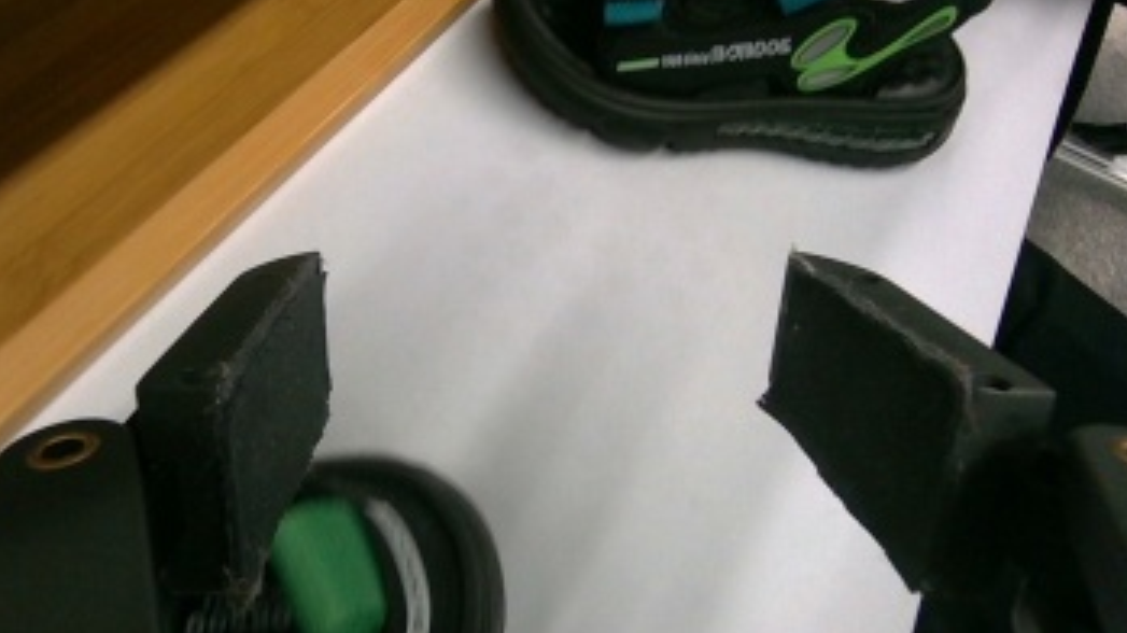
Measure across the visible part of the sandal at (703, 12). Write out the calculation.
True size ~ 16.5 cm
Edges: (495, 9), (966, 16)
Apparent size = sqrt((966 - 495)**2 + (16 - 9)**2) = 471 px
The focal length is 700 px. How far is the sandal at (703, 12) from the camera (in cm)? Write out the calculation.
Depth = focal length * true size / apparent size = 700 * 16.5 / 471 = 24.5 cm
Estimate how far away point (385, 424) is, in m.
0.21
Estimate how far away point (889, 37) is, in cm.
23.6
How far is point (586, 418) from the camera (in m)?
0.22
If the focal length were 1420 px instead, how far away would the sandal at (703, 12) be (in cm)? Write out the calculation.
Depth = focal length * true size / apparent size = 1420 * 16.5 / 471 = 49.7 cm
